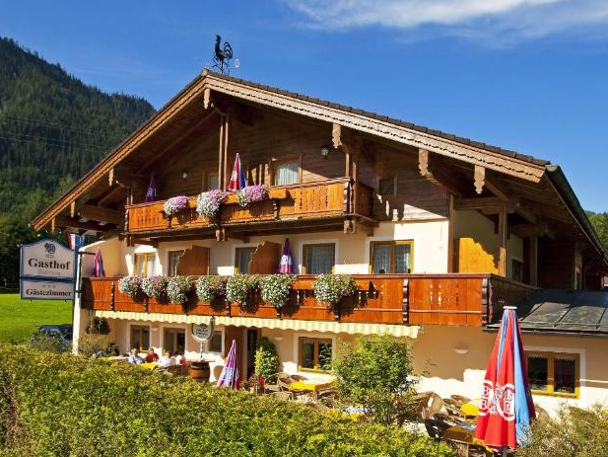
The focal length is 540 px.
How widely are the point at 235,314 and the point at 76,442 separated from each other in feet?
32.1

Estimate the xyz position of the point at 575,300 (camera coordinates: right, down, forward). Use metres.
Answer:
(7.23, 1.91, 14.03)

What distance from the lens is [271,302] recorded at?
15.0 meters

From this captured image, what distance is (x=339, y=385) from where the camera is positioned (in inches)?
416

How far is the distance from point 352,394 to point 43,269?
13.2 m

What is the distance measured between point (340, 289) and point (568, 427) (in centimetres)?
730

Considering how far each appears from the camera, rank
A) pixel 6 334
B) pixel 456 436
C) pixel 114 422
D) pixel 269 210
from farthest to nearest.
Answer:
pixel 6 334, pixel 269 210, pixel 456 436, pixel 114 422

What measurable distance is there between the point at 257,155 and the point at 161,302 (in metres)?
5.95

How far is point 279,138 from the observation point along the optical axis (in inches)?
709

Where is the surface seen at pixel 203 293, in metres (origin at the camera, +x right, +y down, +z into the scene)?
(-3.09, 2.02, 16.62)

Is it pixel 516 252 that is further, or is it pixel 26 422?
pixel 516 252

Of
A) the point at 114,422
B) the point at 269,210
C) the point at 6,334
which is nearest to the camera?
the point at 114,422

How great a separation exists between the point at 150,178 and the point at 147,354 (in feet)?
22.2

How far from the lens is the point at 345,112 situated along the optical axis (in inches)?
570

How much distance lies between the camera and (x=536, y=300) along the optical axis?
14473mm

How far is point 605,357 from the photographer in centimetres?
1201

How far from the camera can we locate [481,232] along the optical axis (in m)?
16.4

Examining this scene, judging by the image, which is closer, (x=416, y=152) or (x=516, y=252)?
(x=416, y=152)

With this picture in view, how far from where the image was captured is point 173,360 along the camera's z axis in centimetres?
1887

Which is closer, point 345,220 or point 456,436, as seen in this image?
point 456,436

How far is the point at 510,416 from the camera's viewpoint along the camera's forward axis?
26.4 feet

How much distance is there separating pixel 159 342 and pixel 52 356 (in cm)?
1205

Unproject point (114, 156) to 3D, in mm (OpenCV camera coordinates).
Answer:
(-6910, -2607, 20151)
